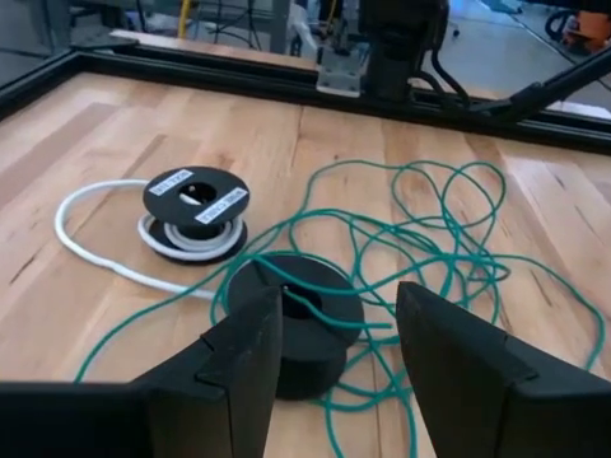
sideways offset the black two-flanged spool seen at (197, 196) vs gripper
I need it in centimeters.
left: 8.0 cm
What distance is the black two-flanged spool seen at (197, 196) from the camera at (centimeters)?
27.9 cm
